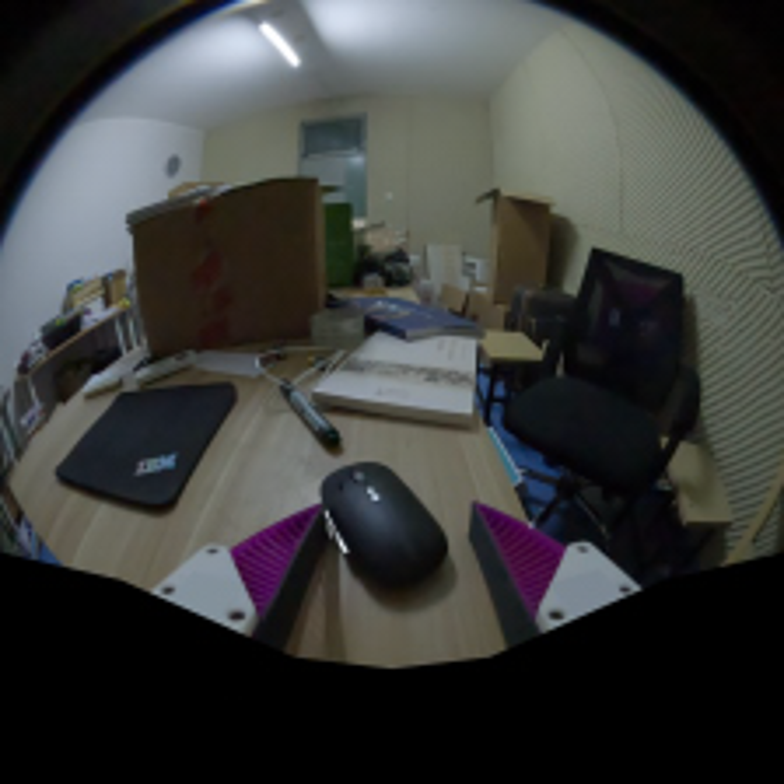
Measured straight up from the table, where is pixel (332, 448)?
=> approx. 0.0 centimetres
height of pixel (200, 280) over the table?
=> approx. 13.9 centimetres
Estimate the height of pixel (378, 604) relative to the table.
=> approx. 0.0 centimetres
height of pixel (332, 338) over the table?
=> approx. 1.9 centimetres
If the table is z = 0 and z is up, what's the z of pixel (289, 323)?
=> approx. 2.9 centimetres
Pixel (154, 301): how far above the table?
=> approx. 11.9 centimetres
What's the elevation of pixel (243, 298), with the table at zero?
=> approx. 8.8 centimetres
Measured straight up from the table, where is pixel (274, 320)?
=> approx. 3.8 centimetres
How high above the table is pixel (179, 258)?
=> approx. 19.3 centimetres
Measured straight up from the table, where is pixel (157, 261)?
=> approx. 20.1 centimetres
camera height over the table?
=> approx. 17.6 centimetres
